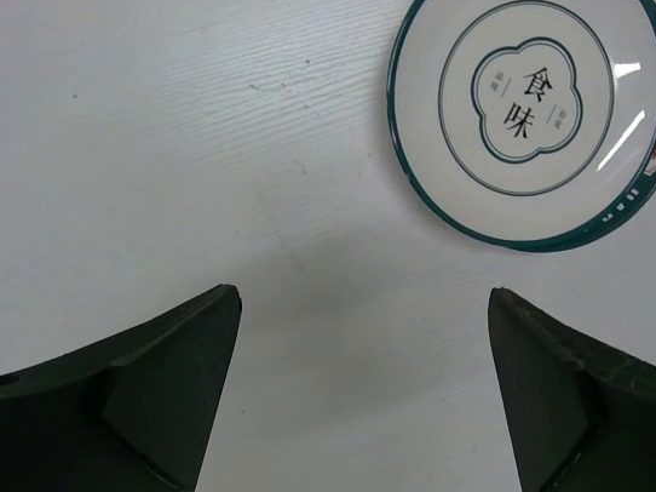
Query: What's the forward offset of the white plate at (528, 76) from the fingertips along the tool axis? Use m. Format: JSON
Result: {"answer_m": 0.184}
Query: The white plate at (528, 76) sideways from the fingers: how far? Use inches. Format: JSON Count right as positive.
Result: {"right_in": 3.8}
